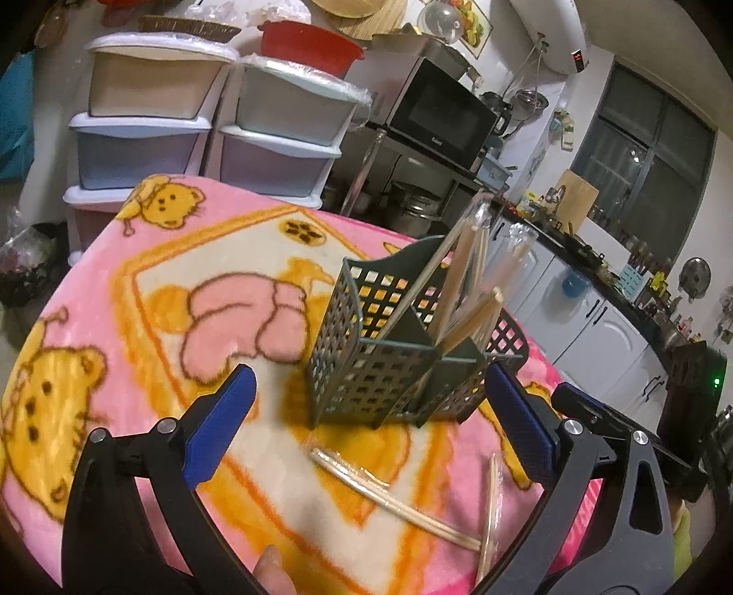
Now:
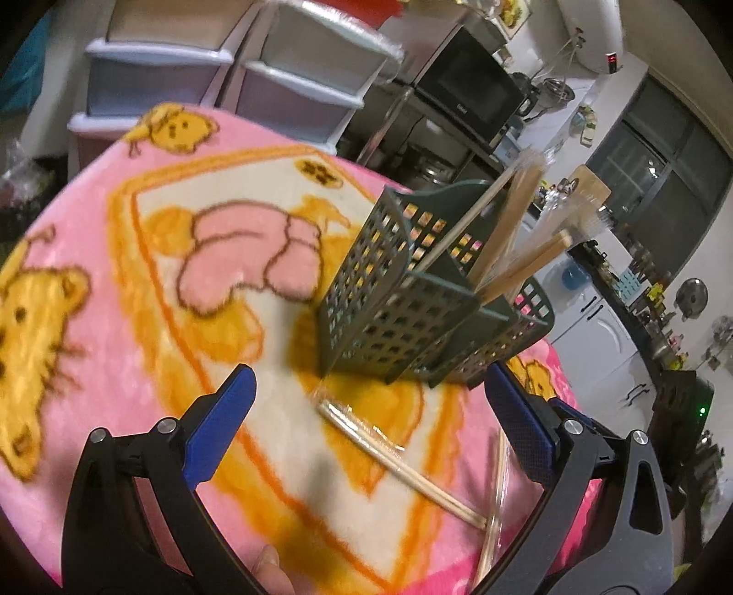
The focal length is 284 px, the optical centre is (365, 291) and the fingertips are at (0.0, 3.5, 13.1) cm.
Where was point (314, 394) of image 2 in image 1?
[306, 444]
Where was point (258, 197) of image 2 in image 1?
[246, 266]
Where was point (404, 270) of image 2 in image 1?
[356, 341]
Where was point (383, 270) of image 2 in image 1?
[345, 340]
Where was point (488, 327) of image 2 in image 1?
[458, 370]
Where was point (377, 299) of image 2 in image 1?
[343, 364]
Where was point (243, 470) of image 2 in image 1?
[247, 508]
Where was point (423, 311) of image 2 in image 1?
[387, 369]
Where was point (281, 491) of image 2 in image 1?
[281, 525]
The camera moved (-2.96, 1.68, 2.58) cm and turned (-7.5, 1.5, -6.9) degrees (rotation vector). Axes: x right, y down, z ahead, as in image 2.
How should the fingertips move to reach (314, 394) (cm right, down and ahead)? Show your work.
In image 1: (306, 444)
Lens distortion: too large to triangulate
Estimated depth ≈ 18.3 cm
Right of the camera ≈ -3.5 cm
Down from the camera ≈ 7.0 cm
Offset = (right, down, depth) − fingertips = (-3.5, 7.0, 18.3) − (0.0, 3.5, 13.1) = (-3.5, 3.5, 5.2) cm
Would closing now pinch that exact spot? no
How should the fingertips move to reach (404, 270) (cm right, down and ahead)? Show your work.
In image 1: (356, 341)
Lens distortion: small
With the camera's turn undone = (356, 341) rotated by (7.5, -1.5, 6.9) degrees = (345, 302)
Disparity in x = 345 − 404 = -59 px
Pixels from centre = 345 − 365 = -20 px
Depth = (focal length × move right − pixels from centre × move ahead) / disparity = (284 × (-2.96) − (-20) × 2.58) / (-59) = (-840.64 − (-51.6)) / (-59) = -789.04 / (-59) = 13.4 cm
Right of the camera = (x − centre x) × depth / focal length = (404 − 365) × 13.4 / 284 = 1.8 cm
Down from the camera = (y − centre y) × depth / focal length = (270 − 291) × 13.4 / 284 = -1.0 cm
Offset = (right, down, depth) − fingertips = (1.8, -1.0, 13.4) − (0.0, 3.5, 13.1) = (1.8, -4.5, 0.3) cm
Would closing now pinch that exact spot? no
